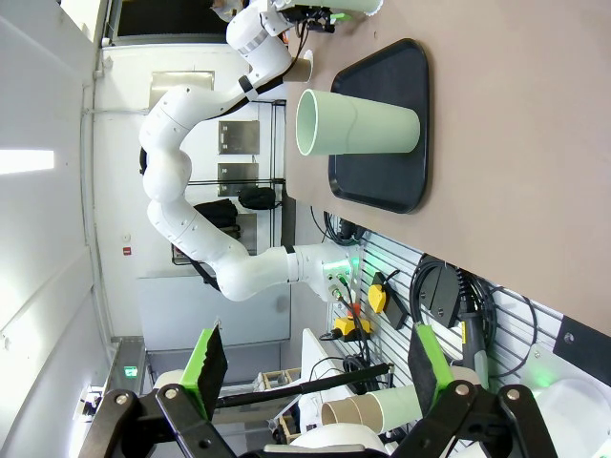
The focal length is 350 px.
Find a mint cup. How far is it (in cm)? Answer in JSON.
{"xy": [336, 123], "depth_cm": 40.4}
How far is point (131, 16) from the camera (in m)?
3.558
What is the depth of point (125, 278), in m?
4.130
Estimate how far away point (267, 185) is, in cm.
445.6
